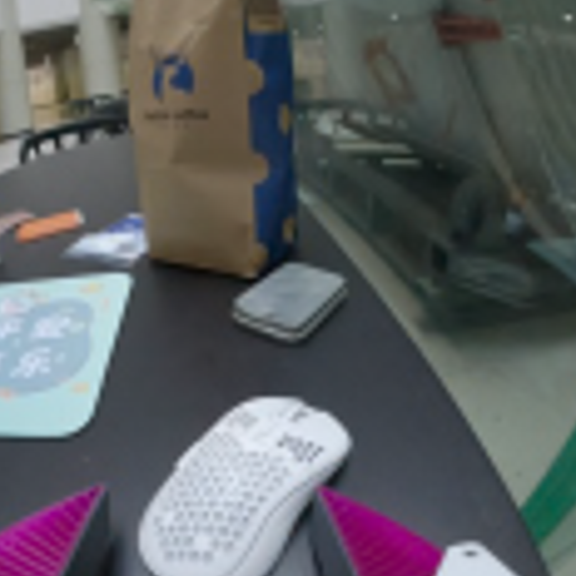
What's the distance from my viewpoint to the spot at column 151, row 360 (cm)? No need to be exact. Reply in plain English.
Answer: The distance between the lens and the spot at column 151, row 360 is 30 cm.
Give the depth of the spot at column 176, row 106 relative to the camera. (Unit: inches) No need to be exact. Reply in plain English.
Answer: The camera is separated from the spot at column 176, row 106 by 13 in.
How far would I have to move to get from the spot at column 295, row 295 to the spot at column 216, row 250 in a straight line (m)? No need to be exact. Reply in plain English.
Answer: The Euclidean distance from the spot at column 295, row 295 to the spot at column 216, row 250 measures 0.10 m.
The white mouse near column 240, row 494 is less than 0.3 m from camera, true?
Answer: yes
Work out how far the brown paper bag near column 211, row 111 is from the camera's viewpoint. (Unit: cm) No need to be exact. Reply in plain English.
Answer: The brown paper bag near column 211, row 111 sits 34 cm from the camera.
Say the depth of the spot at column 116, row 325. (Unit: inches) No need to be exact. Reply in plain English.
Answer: From where the picture was taken, the spot at column 116, row 325 is about 13 in away.
